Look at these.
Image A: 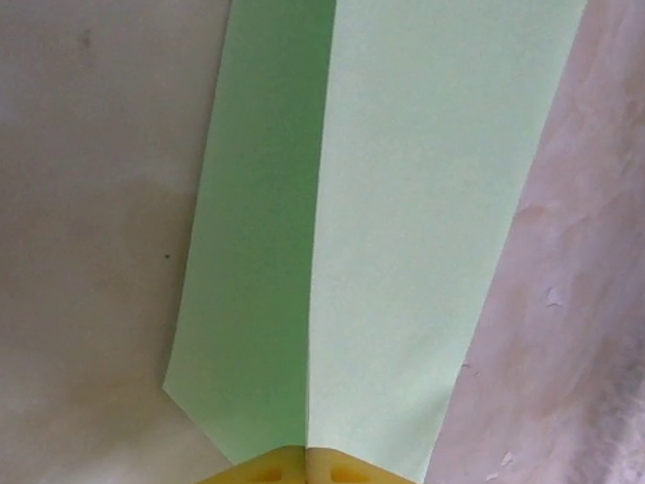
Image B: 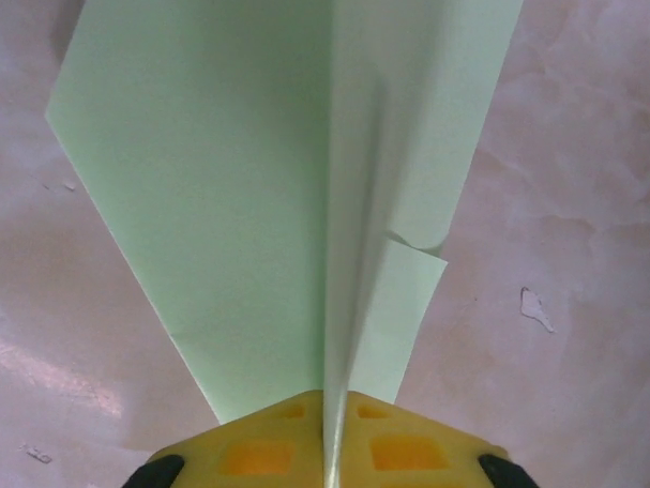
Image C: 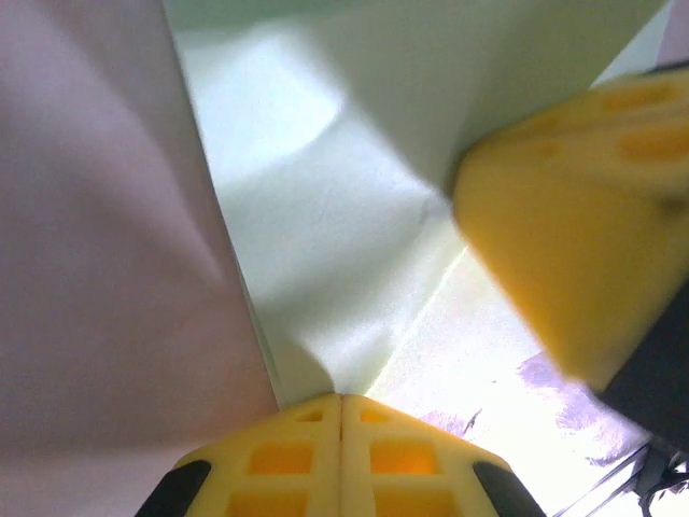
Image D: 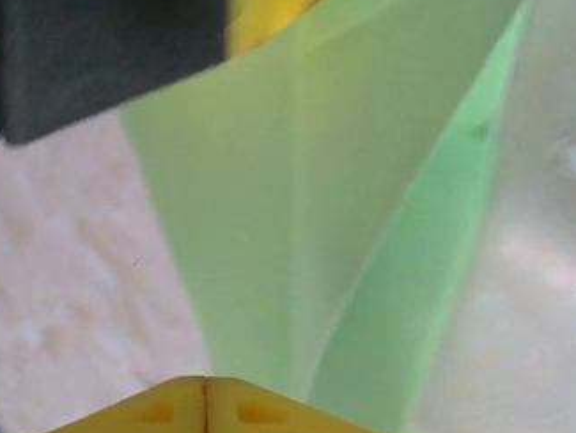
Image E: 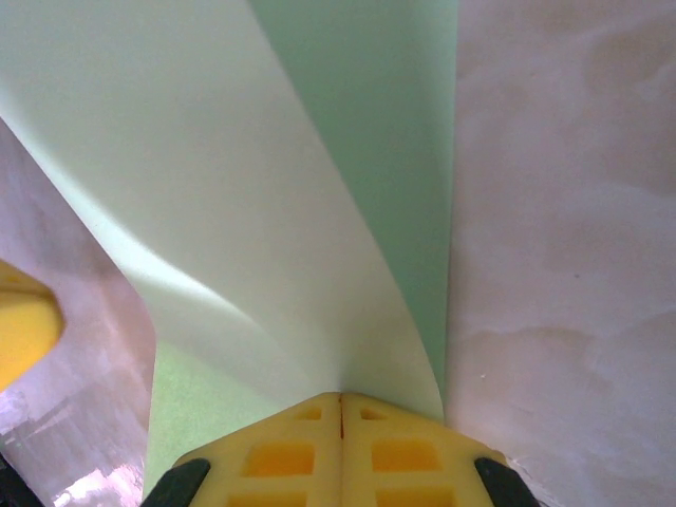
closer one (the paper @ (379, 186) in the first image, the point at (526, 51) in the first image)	the paper @ (379, 186) in the first image
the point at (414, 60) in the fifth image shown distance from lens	0.063 meters
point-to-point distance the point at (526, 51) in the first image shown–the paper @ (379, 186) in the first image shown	0.055 meters
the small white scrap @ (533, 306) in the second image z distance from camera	0.122 meters
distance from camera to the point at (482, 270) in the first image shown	0.154 meters
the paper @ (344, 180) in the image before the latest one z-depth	0.142 meters
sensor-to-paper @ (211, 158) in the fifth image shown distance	0.097 meters
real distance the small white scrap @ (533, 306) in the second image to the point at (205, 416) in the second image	0.096 meters
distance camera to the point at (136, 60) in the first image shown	0.076 meters
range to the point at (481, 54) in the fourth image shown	0.117 meters
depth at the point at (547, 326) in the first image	0.203 meters
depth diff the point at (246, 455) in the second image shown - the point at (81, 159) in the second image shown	-0.025 meters
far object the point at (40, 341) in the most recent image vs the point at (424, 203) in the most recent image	the point at (40, 341) in the most recent image
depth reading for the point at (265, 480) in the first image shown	0.076 meters
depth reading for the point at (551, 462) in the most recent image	0.068 meters
